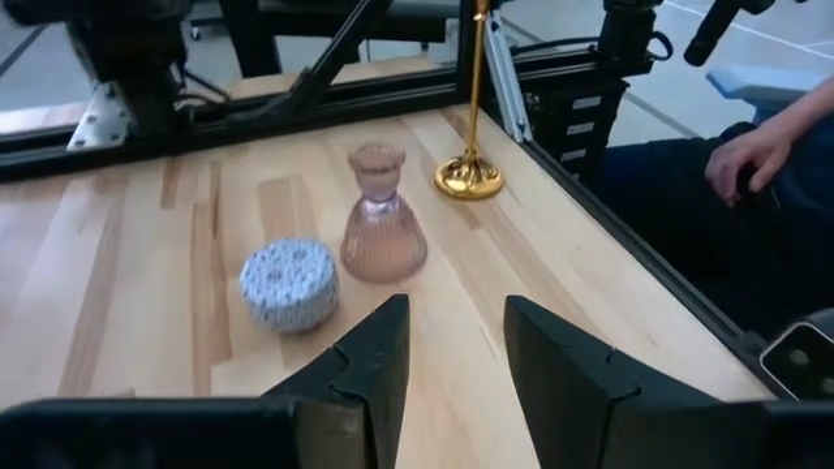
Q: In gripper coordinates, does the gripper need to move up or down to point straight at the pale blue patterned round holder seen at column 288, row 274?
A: down
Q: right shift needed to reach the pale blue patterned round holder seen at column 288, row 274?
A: no
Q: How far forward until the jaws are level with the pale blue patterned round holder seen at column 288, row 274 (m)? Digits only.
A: 0.151
